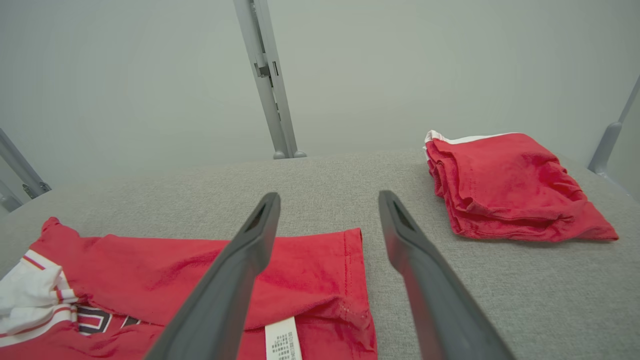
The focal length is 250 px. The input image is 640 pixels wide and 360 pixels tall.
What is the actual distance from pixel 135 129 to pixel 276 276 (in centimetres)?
84.6

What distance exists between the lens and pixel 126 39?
648 mm

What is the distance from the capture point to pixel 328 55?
61.4cm

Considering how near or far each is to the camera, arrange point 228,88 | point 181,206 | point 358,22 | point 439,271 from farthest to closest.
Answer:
1. point 228,88
2. point 358,22
3. point 181,206
4. point 439,271

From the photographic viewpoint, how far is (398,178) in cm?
34.9

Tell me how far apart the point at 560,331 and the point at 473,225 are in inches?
3.83

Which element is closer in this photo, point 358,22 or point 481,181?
point 481,181

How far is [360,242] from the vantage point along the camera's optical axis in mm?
227

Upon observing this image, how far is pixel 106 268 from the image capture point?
260 mm

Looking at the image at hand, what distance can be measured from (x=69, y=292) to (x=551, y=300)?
1.370 ft

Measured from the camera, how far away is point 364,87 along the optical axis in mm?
647

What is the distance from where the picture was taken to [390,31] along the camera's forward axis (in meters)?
0.570

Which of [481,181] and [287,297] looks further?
[481,181]

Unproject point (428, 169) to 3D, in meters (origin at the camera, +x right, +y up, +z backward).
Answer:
(0.152, 0.014, -0.340)

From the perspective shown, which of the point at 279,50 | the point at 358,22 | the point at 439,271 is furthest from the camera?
the point at 279,50

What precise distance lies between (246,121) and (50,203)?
1.563 ft

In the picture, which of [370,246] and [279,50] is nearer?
[370,246]

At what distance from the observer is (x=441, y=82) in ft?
2.028

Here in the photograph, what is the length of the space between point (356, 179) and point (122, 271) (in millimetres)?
300

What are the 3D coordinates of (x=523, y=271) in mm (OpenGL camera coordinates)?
(178, -79, -207)

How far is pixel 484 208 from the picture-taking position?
0.225 metres

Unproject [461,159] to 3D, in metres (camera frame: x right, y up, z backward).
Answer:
(0.155, 0.023, -0.266)

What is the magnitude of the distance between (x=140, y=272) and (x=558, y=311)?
370 mm
